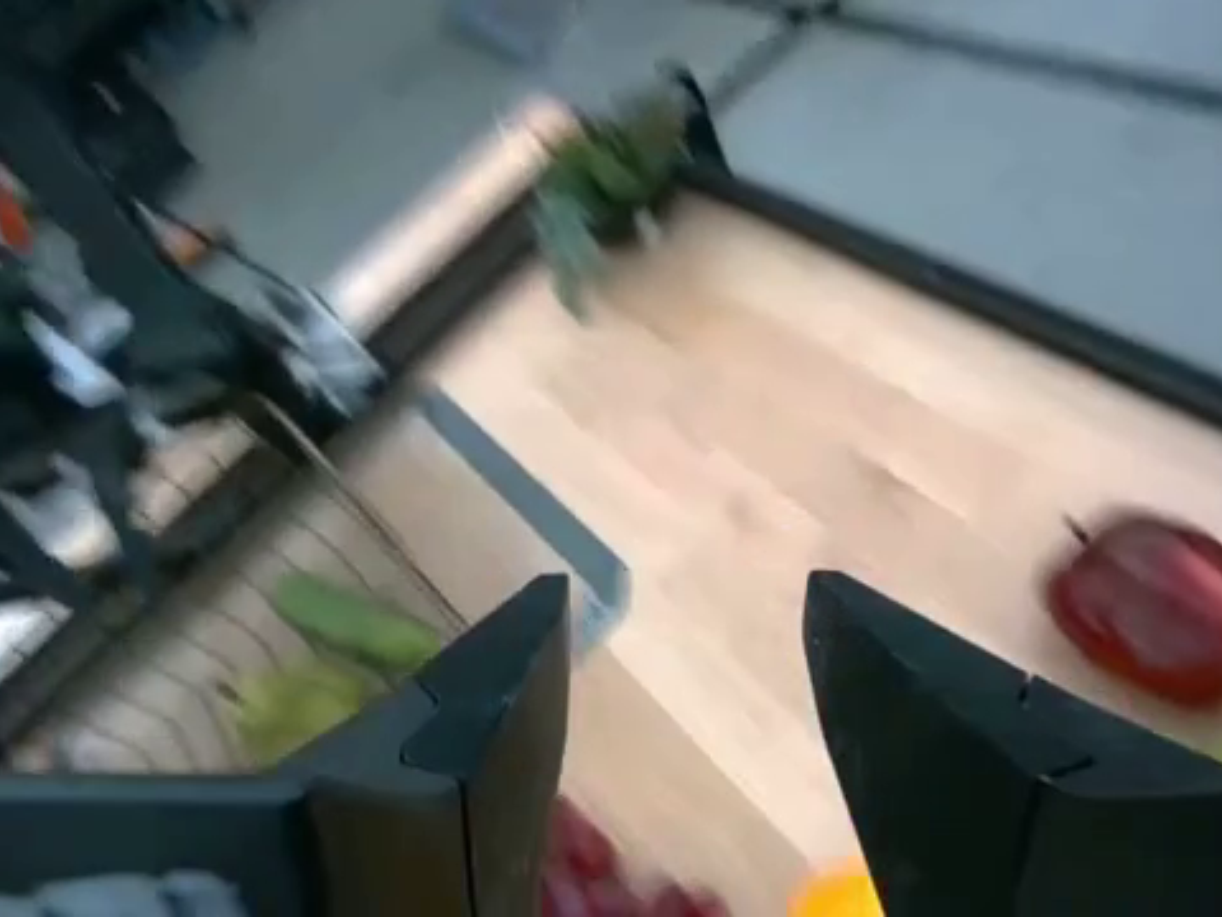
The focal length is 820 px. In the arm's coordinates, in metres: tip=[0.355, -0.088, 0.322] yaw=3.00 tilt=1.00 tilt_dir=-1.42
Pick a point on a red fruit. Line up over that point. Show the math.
Red fruit: pixel (1154, 597)
Going straight down, the gripper lands at: (937, 879)
Error right in the picture ≈ 0.107 m
Error up in the picture ≈ 0.089 m
Picture right, in the arm's axes = (cos(yaw), sin(yaw)) = (cos(3.00), sin(3.00)) = (-0.990, 0.141)
Picture up, in the arm's axes = (-sin(yaw), cos(yaw)) = (-0.141, -0.990)
Move = error right × picture right + error up × picture up = 0.107 × (-0.990, 0.141) + 0.089 × (-0.141, -0.990) = (-0.118, -0.073) m
Goal = tip + move = (0.355, -0.088) + (-0.118, -0.073) = (0.237, -0.161) m
Length of the move = √((-0.118)² + (-0.073)²) = 0.139 m
Lined up to begin with (within 0.02 m)? 0.139 ≥ 0.02, so no
